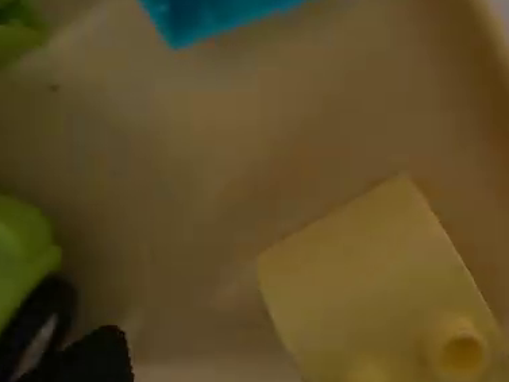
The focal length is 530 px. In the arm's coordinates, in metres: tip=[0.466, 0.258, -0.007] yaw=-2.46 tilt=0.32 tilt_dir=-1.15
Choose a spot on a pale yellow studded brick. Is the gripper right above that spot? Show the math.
Pale yellow studded brick: pixel (362, 273)
Spot straight below the gripper: (336, 352)
Offset right in the image ≈ 0.004 m
Offset up in the image ≈ 0.015 m
Image right, in the arm's axes = (cos(yaw), sin(yaw)) = (cos(-2.46), sin(-2.46)) = (-0.777, -0.630)
Image up, in the arm's axes = (-sin(yaw), cos(yaw)) = (0.630, -0.777)
Move = offset right × image right + offset up × image up = 0.004 × (-0.777, -0.630) + 0.015 × (0.630, -0.777) = (0.006, -0.014) m
Goal = tip + move = (0.466, 0.258) + (0.006, -0.014) = (0.472, 0.244) m
Distance to move = √(0.006² + (-0.014)²) = 0.015 m
Lined up (within 0.02 m)? 0.015 < 0.02, so yes
